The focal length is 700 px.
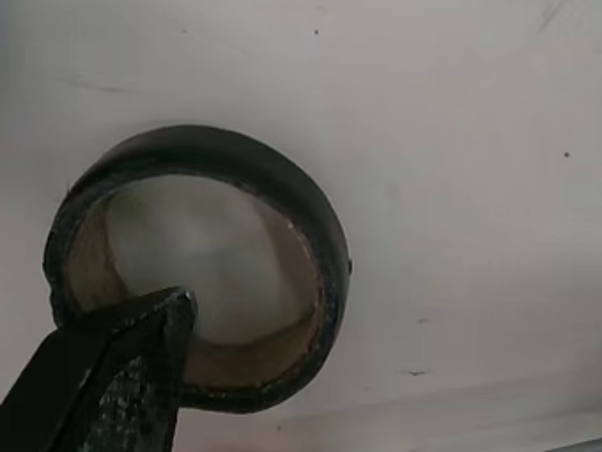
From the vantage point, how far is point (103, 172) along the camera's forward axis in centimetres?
8.7

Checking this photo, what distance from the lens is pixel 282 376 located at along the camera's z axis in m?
0.100

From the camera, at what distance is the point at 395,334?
0.340 ft

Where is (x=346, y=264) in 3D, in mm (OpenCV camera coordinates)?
(6, 5, 96)

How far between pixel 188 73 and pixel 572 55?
0.158 feet

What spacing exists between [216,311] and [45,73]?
40mm

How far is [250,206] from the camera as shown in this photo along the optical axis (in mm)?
97

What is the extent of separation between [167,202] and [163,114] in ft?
0.040

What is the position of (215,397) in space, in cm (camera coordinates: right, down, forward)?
(-1.2, 2.5, 10.3)

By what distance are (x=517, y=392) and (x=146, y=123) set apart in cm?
6.7

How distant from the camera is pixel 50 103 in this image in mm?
94

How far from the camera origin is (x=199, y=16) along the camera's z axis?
8.7cm

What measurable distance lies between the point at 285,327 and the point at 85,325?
0.033 metres

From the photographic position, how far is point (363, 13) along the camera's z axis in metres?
0.085

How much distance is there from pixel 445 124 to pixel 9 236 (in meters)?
0.063

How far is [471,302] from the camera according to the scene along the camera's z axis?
99 millimetres

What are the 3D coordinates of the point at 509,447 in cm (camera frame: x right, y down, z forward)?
(3.3, 3.5, 10.8)

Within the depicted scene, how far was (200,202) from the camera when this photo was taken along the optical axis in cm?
9.7
